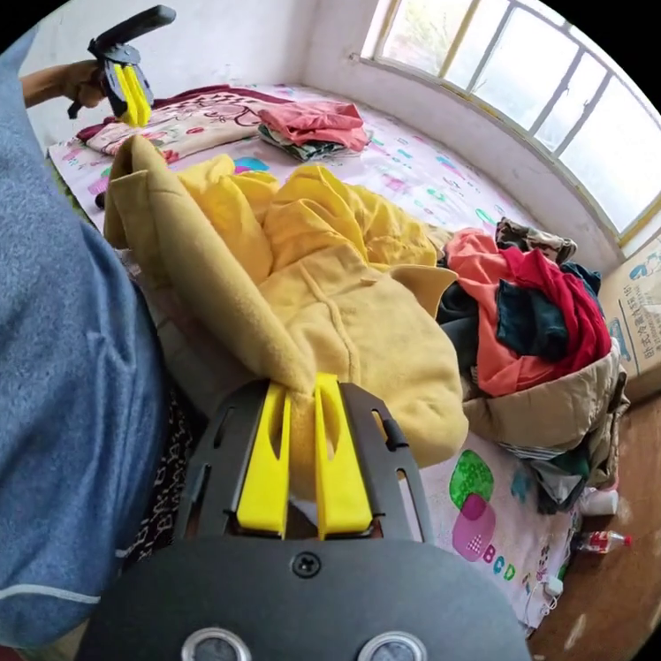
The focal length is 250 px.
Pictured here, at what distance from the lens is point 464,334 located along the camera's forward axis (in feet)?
1.758

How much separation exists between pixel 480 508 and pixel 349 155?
1283 millimetres

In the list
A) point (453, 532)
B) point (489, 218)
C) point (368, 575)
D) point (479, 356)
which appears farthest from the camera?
point (489, 218)

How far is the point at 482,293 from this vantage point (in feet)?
1.769

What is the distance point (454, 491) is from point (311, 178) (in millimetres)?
634

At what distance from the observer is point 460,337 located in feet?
1.750

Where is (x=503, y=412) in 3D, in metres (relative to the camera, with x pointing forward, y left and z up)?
(0.441, -0.374, -0.156)

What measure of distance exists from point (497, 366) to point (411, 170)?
41.66 inches

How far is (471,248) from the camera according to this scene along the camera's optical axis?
691mm

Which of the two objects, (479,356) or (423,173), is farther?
(423,173)

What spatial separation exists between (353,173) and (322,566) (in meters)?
1.080

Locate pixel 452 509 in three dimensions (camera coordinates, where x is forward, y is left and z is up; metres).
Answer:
(0.384, -0.263, -0.345)

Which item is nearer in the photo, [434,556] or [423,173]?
[434,556]

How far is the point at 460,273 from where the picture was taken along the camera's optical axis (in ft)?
2.045

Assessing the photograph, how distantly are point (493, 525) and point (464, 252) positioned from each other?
71.8 cm

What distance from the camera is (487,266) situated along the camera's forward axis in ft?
2.000

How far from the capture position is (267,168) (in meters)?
0.751

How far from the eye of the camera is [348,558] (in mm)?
39

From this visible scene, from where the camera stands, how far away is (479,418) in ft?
1.558

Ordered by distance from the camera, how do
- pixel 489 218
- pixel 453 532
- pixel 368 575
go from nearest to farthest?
pixel 368 575
pixel 453 532
pixel 489 218

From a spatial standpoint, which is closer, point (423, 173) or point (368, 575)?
point (368, 575)

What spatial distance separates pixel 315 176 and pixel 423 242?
0.854 feet

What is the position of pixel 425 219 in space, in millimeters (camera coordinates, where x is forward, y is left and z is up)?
(846, -351, 411)
